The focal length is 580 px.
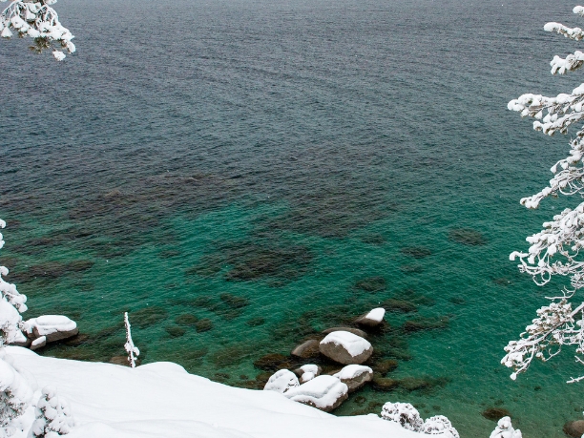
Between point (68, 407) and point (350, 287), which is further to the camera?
point (350, 287)

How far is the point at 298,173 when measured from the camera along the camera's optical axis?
181ft

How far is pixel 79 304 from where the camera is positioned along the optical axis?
37.5m

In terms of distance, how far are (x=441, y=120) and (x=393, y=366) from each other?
42765 millimetres

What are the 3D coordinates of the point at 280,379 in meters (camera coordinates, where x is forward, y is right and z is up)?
(29.03, -0.40, -7.67)

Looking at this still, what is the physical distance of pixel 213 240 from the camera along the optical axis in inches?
1731

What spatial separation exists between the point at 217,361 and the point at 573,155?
22.0 m

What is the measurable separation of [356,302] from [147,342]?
12.1 m

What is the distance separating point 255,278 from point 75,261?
1223 centimetres

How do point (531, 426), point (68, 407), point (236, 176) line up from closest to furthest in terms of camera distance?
point (68, 407), point (531, 426), point (236, 176)

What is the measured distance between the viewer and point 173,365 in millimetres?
26081

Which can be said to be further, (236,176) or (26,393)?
(236,176)

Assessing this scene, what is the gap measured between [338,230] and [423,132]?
80.1 ft

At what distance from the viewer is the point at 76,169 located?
2256 inches

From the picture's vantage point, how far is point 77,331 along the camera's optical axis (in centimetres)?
3482

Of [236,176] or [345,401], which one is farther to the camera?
[236,176]

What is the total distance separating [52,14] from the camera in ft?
50.5

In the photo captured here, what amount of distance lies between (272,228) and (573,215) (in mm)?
30070

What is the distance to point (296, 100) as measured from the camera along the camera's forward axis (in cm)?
7974

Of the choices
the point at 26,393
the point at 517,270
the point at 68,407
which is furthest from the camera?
the point at 517,270

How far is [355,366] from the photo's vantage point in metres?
30.2

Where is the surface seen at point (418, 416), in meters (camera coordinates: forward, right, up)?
(24.83, 5.46, -8.37)

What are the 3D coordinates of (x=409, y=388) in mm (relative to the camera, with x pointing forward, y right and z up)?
(29330, 6026, -8500)
